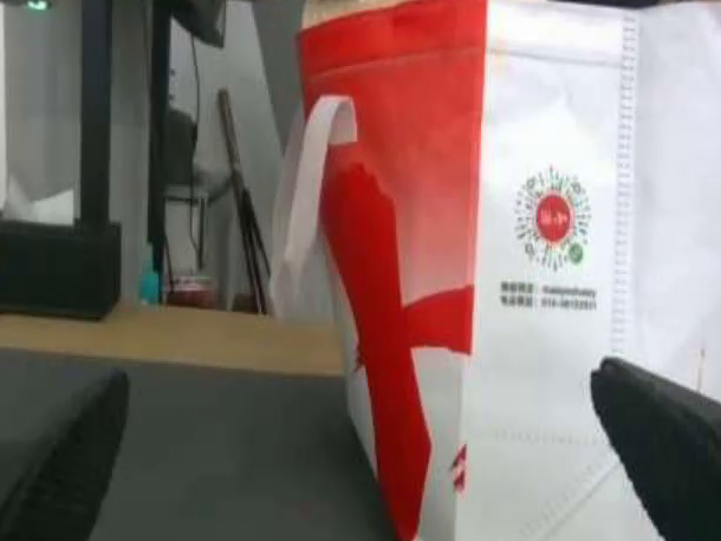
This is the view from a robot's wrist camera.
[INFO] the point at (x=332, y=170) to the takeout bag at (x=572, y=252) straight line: 6.0 inches
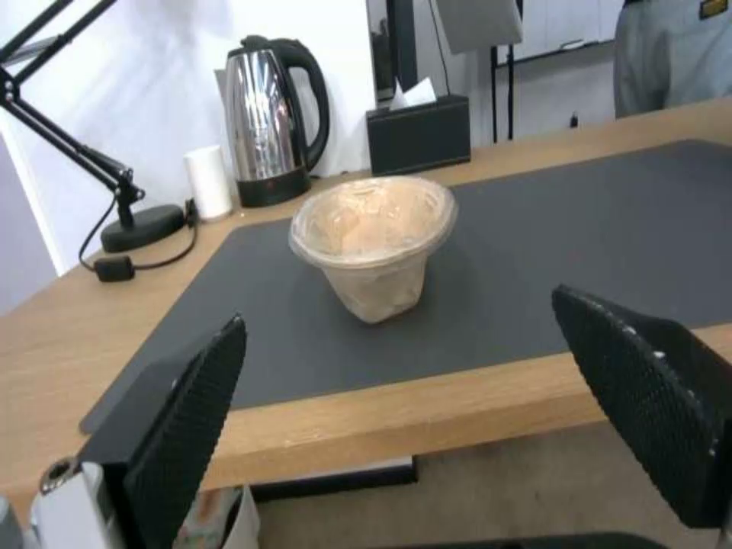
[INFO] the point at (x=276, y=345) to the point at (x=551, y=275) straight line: 9.8 inches
